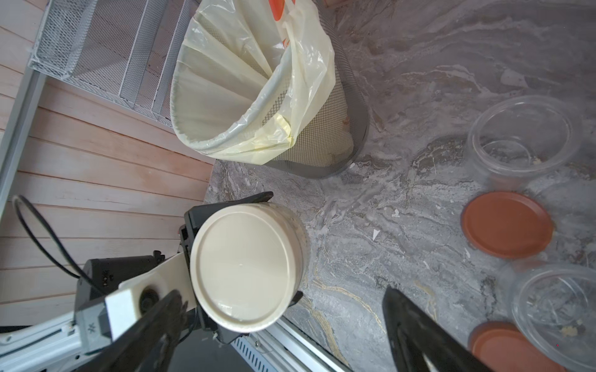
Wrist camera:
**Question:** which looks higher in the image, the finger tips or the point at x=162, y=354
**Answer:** In the image, the finger tips appear higher than the point at x=162, y=354.

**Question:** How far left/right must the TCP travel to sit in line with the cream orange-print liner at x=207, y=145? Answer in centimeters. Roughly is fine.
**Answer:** 9 cm to the left.

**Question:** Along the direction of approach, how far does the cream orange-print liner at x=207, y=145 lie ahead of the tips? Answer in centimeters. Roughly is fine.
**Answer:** The cream orange-print liner at x=207, y=145 is 17 cm ahead.

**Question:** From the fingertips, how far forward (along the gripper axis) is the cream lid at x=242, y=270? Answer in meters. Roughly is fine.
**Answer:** Close to 0.04 m.

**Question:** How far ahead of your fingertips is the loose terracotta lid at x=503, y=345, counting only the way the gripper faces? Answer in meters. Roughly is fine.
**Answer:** Roughly 0.08 m.

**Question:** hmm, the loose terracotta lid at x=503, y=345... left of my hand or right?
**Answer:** Hmm, right.

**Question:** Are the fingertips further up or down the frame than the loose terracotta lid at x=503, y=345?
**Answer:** In the frame, the fingertips appear further up.

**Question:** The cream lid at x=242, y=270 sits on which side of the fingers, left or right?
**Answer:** Hmm, left.

